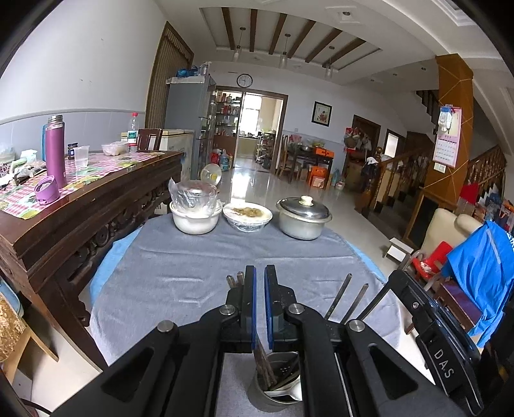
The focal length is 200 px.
Is the pot at pixel (302, 217) more than 10 cm in width?
=> yes
Identify the one closer to the camera: the grey cloth or the pot at pixel (302, 217).
=> the grey cloth
The white bowl at pixel (188, 225) is how far from the camera?
=> about 61.0 cm
